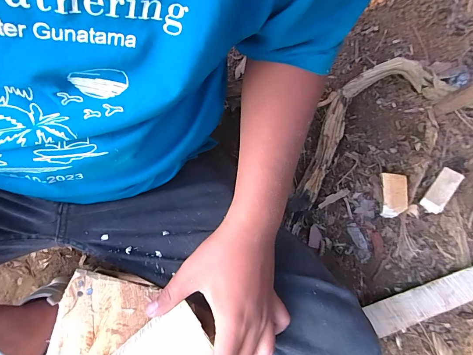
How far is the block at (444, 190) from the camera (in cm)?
60.5
